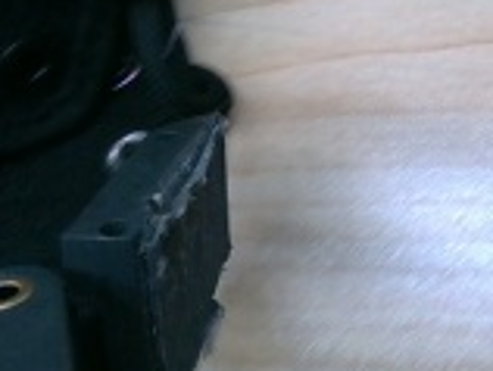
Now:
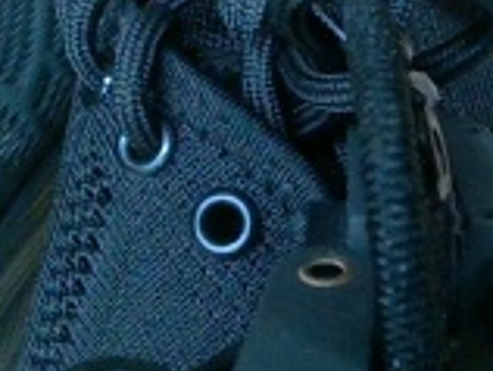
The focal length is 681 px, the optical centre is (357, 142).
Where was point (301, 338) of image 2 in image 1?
on the gripper
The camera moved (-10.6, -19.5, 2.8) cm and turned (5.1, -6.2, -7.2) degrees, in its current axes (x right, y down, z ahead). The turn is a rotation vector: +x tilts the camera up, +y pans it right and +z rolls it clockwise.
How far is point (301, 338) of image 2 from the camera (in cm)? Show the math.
Match in image 1: it moves with the camera, so can't triangulate
Estimated depth ≈ 6.5 cm
